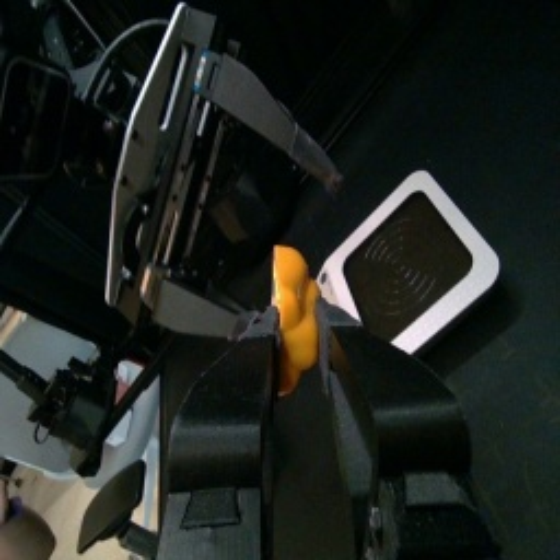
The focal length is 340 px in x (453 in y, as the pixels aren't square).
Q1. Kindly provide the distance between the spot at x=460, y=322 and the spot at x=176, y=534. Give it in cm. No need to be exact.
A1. 32

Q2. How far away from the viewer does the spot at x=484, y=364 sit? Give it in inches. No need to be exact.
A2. 12

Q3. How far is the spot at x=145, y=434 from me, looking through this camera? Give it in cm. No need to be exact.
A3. 69

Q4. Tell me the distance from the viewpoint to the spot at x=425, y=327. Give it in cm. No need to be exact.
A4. 31

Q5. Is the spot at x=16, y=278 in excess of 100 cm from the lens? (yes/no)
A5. no

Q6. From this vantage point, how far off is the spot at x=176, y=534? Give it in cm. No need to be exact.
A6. 7

